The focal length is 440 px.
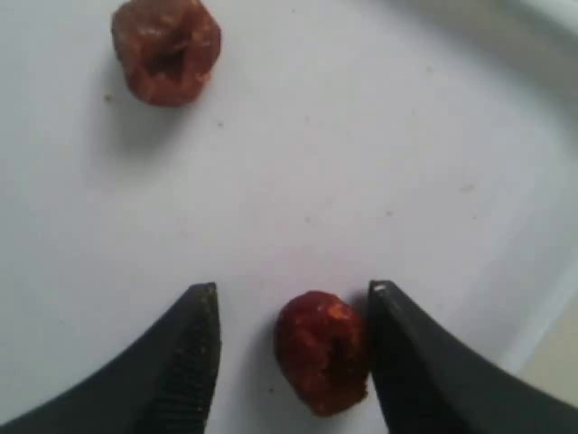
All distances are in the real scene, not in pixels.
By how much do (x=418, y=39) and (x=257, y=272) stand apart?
0.243ft

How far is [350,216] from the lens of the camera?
0.121 metres

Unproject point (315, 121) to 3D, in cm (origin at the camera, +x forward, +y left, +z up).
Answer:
(11.6, -0.7, 2.0)

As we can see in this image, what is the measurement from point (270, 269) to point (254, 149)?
0.110 feet

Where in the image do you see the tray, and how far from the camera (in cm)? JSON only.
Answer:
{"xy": [361, 136], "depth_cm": 11.7}

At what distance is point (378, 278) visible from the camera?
12.4 centimetres

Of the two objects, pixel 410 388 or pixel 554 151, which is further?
pixel 554 151

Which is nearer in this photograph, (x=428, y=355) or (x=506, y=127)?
(x=428, y=355)

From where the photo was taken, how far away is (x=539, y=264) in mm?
123

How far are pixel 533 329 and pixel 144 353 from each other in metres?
0.104

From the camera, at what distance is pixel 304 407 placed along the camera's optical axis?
0.133 m

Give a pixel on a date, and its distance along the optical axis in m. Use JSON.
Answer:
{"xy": [322, 351], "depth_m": 0.107}

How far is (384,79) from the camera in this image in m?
0.114

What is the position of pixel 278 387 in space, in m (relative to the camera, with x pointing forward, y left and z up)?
(0.131, 0.003, -0.056)

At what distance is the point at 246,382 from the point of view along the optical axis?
0.131 metres

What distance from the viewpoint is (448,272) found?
0.408 ft

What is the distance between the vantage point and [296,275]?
0.124 m

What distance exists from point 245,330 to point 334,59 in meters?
0.078
